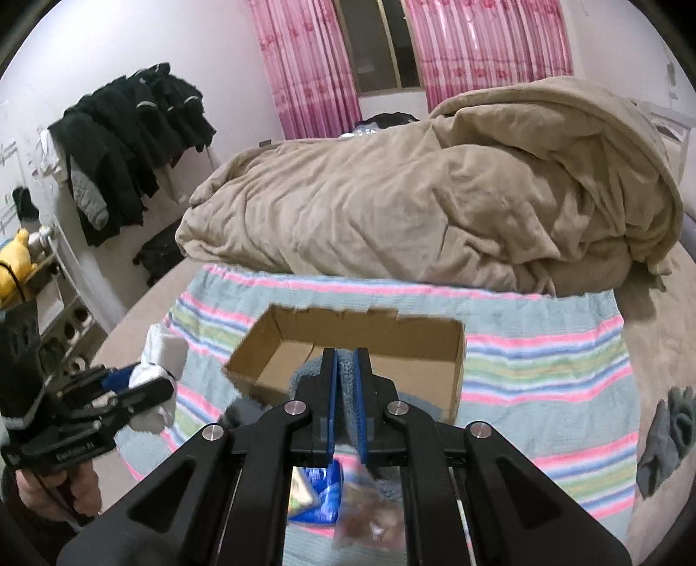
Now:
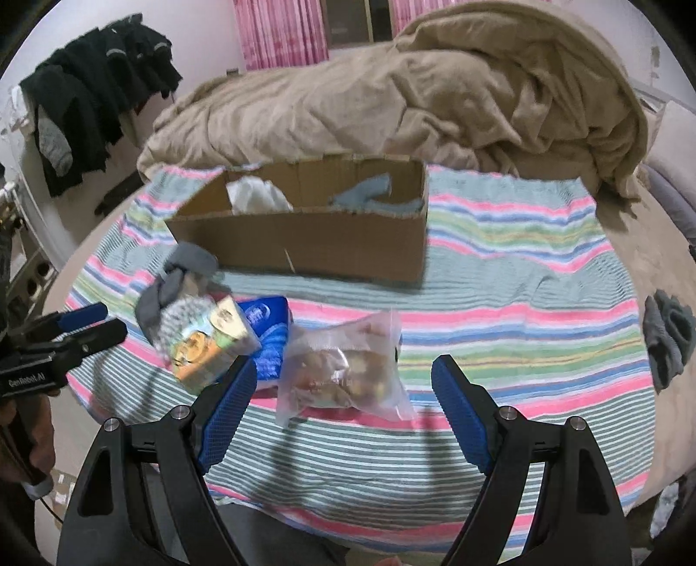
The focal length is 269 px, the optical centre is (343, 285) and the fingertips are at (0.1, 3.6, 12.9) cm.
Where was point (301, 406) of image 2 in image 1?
[349, 541]
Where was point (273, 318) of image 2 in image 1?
[329, 479]
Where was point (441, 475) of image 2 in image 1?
out of view
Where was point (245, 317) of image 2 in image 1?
[308, 481]
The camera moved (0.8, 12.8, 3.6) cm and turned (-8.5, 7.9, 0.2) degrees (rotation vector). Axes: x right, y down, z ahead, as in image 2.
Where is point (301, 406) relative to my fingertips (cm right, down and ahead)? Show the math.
Match in image 1: (349, 541)
Lens distortion: too large to triangulate
Estimated depth: about 15.3 cm
Right of the camera: about -2.6 cm
Down from the camera: about 7.5 cm
From the fingertips = (right, down, depth) - fingertips = (-2.6, 7.5, 15.3) - (0.1, 3.6, 12.9) = (-2.7, 3.9, 2.4) cm
Between the fingers? no
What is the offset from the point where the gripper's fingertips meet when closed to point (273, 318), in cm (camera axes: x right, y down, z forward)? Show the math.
Match in image 1: (329, 479)
Lens distortion: too large to triangulate
Estimated depth: about 19.1 cm
Right of the camera: about -5.2 cm
Down from the camera: about 2.4 cm
From the fingertips = (right, down, depth) - fingertips = (-5.2, 2.4, 19.1) - (0.1, 3.6, 12.9) = (-5.3, -1.2, 6.2) cm
Between the fingers? no
